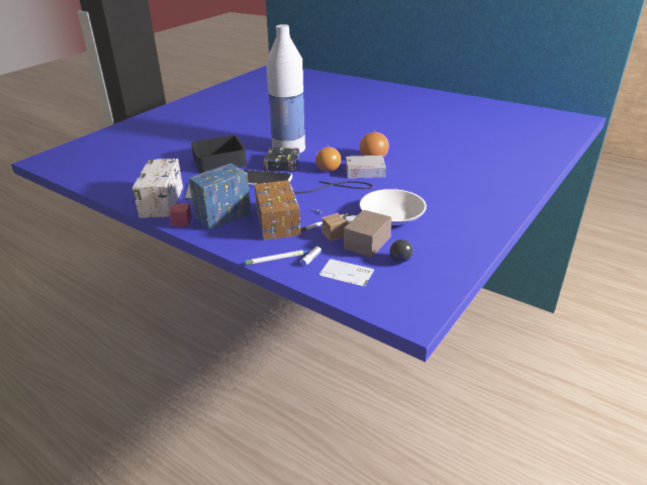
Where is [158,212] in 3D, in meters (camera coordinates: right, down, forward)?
(-0.356, -0.065, 1.147)

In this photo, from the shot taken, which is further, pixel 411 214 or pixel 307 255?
pixel 411 214

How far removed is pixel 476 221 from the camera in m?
1.120

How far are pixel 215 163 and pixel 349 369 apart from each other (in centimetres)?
81.0

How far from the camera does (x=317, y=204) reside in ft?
3.903

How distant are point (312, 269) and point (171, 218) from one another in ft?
1.098

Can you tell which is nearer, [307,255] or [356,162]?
[307,255]

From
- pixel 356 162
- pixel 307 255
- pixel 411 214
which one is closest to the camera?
pixel 307 255

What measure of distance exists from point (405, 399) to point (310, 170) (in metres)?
0.767

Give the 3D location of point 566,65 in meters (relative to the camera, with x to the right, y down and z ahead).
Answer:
(0.676, -0.496, 1.566)

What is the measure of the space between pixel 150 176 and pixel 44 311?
1.144 metres

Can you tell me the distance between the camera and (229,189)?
1094 mm

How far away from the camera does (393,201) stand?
117.4 cm

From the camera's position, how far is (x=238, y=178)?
1096 millimetres

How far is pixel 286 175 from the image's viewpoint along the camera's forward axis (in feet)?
4.247

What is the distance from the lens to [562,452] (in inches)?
58.82

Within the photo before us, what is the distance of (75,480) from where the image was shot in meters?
1.406

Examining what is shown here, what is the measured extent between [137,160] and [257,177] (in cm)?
35.8

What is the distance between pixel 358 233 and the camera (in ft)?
3.299

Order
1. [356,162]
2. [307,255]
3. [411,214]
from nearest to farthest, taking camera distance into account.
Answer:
[307,255] < [411,214] < [356,162]

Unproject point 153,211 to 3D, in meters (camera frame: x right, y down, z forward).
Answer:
(-0.367, -0.067, 1.146)

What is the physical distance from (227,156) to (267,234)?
0.350 meters
